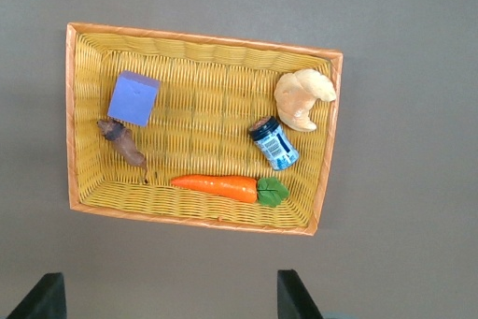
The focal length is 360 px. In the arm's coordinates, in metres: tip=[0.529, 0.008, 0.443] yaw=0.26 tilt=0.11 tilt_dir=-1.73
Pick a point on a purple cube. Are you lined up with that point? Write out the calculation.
Purple cube: at (134, 94)
Going straight down, the gripper lands at: (199, 122)
Offset right in the image ≈ -0.091 m
Offset up in the image ≈ 0.052 m
Image right, in the arm's axes = (cos(yaw), sin(yaw)) = (cos(0.26), sin(0.26)) = (0.966, 0.257)
Image up, in the arm's axes = (-sin(yaw), cos(yaw)) = (-0.257, 0.966)
Move = offset right × image right + offset up × image up = -0.091 × (0.966, 0.257) + 0.052 × (-0.257, 0.966) = (-0.101, 0.027) m
Target = tip + move = (0.529, 0.008) + (-0.101, 0.027) = (0.428, 0.035) m
Distance to move = √((-0.101)² + 0.027²) = 0.105 m
Lined up (within 0.02 m)? 0.105 ≥ 0.02, so no
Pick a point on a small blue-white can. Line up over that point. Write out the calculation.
Small blue-white can: at (267, 134)
Going straight down, the gripper lands at: (199, 122)
Offset right in the image ≈ 0.104 m
Offset up in the image ≈ -0.012 m
Image right, in the arm's axes = (cos(yaw), sin(yaw)) = (cos(0.26), sin(0.26)) = (0.966, 0.257)
Image up, in the arm's axes = (-sin(yaw), cos(yaw)) = (-0.257, 0.966)
Move = offset right × image right + offset up × image up = 0.104 × (0.966, 0.257) + (-0.012) × (-0.257, 0.966) = (0.104, 0.015) m
Target = tip + move = (0.529, 0.008) + (0.104, 0.015) = (0.633, 0.023) m
Distance to move = √(0.104² + 0.015²) = 0.105 m
Lined up before moving (within 0.02 m)? 0.105 ≥ 0.02, so no
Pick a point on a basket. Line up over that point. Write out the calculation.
Basket: at (217, 79)
Going straight down, the gripper lands at: (199, 122)
Offset right in the image ≈ 0.029 m
Offset up in the image ≈ 0.068 m
Image right, in the arm's axes = (cos(yaw), sin(yaw)) = (cos(0.26), sin(0.26)) = (0.966, 0.257)
Image up, in the arm's axes = (-sin(yaw), cos(yaw)) = (-0.257, 0.966)
Move = offset right × image right + offset up × image up = 0.029 × (0.966, 0.257) + 0.068 × (-0.257, 0.966) = (0.011, 0.073) m
Target = tip + move = (0.529, 0.008) + (0.011, 0.073) = (0.540, 0.081) m
Distance to move = √(0.011² + 0.073²) = 0.074 m
Lined up before moving (within 0.02 m)? 0.074 ≥ 0.02, so no
